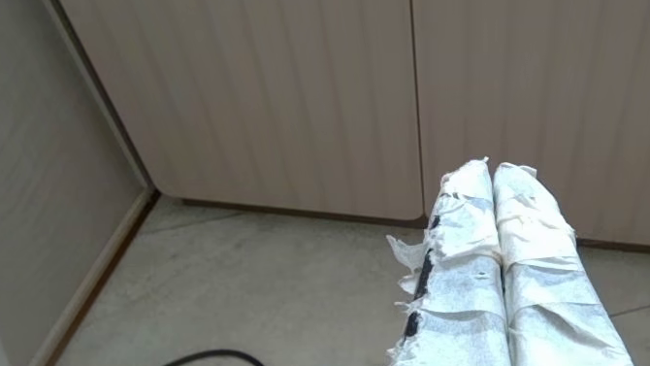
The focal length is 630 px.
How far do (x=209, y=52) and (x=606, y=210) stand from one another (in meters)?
0.56

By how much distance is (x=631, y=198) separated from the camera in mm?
812

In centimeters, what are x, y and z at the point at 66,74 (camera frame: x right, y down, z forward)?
(-34.4, -14.4, 94.7)

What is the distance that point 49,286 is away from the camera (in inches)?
37.32

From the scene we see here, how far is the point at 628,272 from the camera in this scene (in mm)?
899

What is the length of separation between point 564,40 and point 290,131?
39.0cm

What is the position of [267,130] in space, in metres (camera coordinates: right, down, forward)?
(-0.077, -0.070, 0.916)

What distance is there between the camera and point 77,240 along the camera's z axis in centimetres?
99.2

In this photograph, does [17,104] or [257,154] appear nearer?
[17,104]

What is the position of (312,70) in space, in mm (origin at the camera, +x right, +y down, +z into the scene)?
(-13, -137, 813)

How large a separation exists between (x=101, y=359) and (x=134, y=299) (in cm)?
10.5

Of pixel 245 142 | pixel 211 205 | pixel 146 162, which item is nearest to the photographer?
pixel 245 142

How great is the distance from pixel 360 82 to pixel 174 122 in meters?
0.30

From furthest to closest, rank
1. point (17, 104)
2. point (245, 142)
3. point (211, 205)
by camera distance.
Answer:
point (211, 205) > point (245, 142) > point (17, 104)

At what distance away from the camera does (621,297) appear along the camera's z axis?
86.7cm

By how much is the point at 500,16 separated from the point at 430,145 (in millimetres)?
215

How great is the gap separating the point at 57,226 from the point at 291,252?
0.33m

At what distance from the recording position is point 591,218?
861 millimetres

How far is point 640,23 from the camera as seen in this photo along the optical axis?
2.084ft

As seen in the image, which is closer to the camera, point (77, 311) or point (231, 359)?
point (231, 359)

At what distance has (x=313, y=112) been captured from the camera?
866 mm

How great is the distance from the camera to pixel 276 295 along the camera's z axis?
97.6 cm
